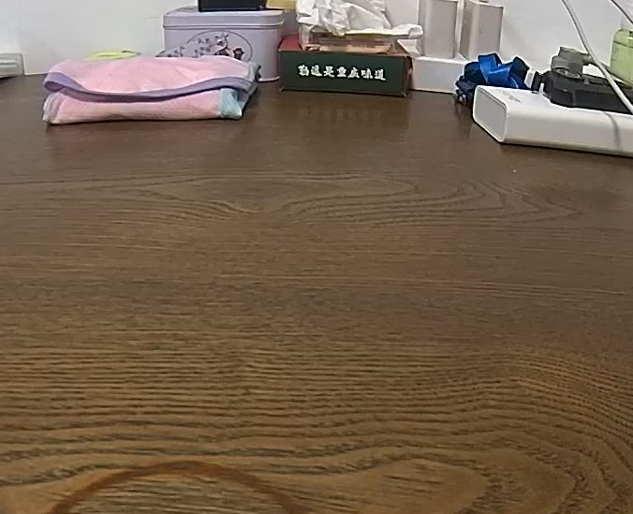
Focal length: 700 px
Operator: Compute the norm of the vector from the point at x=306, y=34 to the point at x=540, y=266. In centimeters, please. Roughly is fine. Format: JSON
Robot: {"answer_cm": 35}
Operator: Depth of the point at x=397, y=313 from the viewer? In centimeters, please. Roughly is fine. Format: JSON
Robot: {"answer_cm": 26}
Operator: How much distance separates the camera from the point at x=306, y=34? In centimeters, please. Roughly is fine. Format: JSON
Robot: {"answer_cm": 57}
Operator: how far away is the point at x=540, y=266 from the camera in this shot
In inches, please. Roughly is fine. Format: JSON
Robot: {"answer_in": 12}
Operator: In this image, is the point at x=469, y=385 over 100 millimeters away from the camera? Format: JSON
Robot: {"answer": true}
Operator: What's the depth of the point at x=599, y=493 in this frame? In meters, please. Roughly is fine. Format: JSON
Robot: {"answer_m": 0.18}
